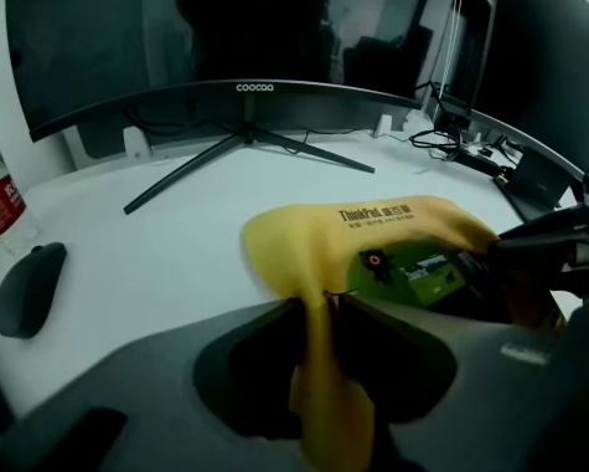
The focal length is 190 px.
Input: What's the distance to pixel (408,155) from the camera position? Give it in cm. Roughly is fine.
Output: 33
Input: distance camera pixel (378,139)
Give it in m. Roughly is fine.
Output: 0.38
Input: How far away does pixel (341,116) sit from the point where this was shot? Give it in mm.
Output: 337
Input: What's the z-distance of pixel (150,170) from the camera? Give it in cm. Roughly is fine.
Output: 23
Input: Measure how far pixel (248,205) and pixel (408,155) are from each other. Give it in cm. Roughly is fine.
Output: 34
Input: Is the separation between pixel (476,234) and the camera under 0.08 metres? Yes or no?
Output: No
